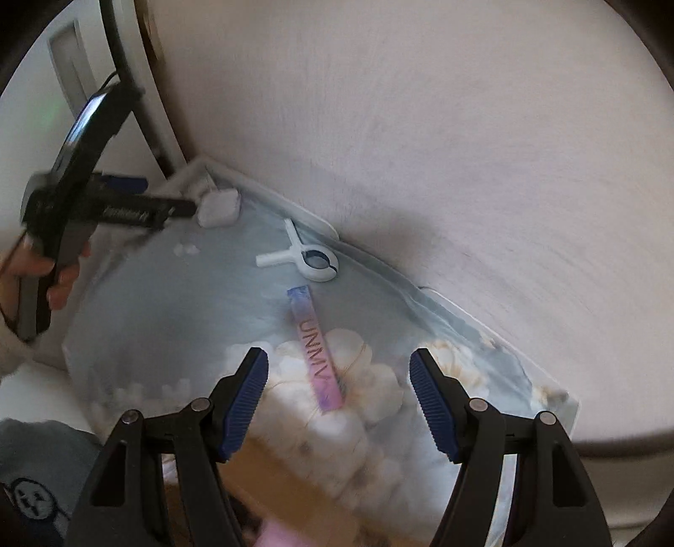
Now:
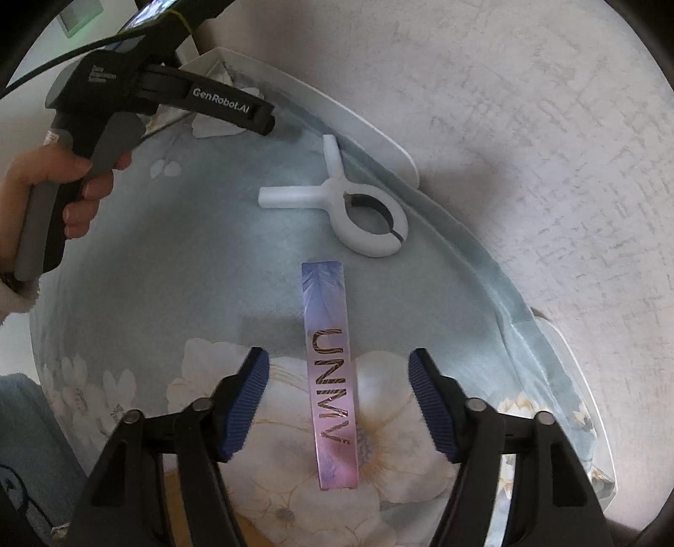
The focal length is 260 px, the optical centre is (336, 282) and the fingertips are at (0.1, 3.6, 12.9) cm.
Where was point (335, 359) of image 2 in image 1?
[313, 333]
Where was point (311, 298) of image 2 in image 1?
[295, 308]
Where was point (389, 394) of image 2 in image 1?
[349, 350]
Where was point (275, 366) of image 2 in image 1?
[283, 348]
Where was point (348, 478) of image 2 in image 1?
[336, 402]
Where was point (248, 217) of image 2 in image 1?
[251, 273]
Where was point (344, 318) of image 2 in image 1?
[313, 312]
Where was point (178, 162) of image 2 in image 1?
[194, 244]
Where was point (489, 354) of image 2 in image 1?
[403, 319]
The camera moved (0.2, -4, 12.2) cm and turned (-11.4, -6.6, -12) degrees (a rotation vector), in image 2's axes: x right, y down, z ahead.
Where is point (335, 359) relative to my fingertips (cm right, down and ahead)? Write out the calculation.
Match in image 1: (313, 333)
Lens distortion: small
With the camera's turn undone = (313, 333) rotated by (11.4, 6.6, 12) degrees = (339, 278)
Disparity in y = 278 - 359 = -81 px
Pixels from centre = 278 - 282 = -4 px
Depth = (focal length × move down - pixels from centre × move ahead) / disparity = (260 × (-4) - (-4) × 12.2) / (-81) = (-1040 - (-48.8)) / (-81) = -991.2 / (-81) = 12.2 cm
Right of the camera ≈ -0.1 cm
Down from the camera ≈ 3.8 cm
From the fingertips = (right, down, depth) - fingertips = (-0.1, 3.8, 12.2) - (0.1, 3.6, 12.9) = (-0.2, 0.2, -0.7) cm
If I closed now, would that point be between the fingertips? yes
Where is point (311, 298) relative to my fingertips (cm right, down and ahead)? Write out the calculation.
Match in image 1: (295, 308)
Lens distortion: small
With the camera's turn undone = (295, 308) rotated by (11.4, 6.6, 12) degrees = (326, 251)
Disparity in y = 251 - 298 = -47 px
Pixels from centre = 251 - 282 = -31 px
Depth = (focal length × move down - pixels from centre × move ahead) / disparity = (260 × (-4) - (-31) × 12.2) / (-47) = (-1040 - (-378.2)) / (-47) = -661.8 / (-47) = 14.1 cm
Right of the camera = (x - centre x) × depth / focal length = (311 - 336) × 14.1 / 260 = -1.4 cm
Down from the camera = (y - centre y) × depth / focal length = (298 - 282) × 14.1 / 260 = 0.9 cm
From the fingertips = (right, down, depth) - fingertips = (-1.4, 0.9, 14.1) - (0.1, 3.6, 12.9) = (-1.5, -2.7, 1.2) cm
If I closed now, would that point be between the fingertips? no
